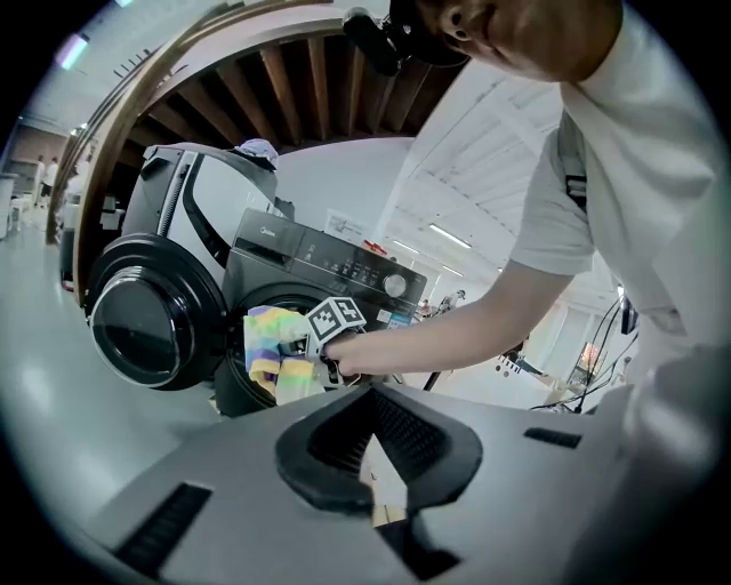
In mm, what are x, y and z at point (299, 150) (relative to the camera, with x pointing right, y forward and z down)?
(-742, 1485, -1601)

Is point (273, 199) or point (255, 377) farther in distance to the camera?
point (273, 199)

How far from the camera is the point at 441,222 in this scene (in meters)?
3.541

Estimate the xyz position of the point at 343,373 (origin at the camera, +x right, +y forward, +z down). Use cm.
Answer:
(-4.4, 29.5, 14.0)

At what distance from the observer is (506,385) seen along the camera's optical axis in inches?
77.87

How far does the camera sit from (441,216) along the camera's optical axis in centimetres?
330.7

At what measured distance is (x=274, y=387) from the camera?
1.018 feet

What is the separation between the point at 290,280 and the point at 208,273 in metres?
0.228

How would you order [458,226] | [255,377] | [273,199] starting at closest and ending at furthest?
[255,377]
[273,199]
[458,226]

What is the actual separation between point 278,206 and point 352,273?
3.944ft

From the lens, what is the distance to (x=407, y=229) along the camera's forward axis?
4.646m

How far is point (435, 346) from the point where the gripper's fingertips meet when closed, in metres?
0.161

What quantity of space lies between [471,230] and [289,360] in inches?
158.55

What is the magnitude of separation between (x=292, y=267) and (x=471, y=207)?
10.542 ft

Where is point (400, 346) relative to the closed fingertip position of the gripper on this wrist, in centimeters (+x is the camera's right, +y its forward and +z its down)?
(4.3, 15.1, 2.7)

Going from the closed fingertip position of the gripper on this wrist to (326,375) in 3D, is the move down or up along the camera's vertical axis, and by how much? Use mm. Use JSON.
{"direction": "down", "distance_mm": 94}

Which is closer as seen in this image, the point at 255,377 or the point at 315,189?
the point at 255,377

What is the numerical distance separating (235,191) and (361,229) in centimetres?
53.2

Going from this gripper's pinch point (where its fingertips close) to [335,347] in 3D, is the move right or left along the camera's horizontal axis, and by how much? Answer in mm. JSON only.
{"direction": "left", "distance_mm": 64}

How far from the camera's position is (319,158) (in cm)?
155.9

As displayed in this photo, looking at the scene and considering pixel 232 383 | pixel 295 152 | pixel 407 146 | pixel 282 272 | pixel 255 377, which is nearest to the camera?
pixel 255 377

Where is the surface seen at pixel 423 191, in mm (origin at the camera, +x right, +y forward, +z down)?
(981, 2688, -1846)

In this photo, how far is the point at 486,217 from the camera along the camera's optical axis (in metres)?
2.544

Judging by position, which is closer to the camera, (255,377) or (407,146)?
(255,377)

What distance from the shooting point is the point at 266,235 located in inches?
16.56

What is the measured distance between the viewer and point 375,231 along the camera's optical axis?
6.251 feet

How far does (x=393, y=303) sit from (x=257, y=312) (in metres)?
0.356
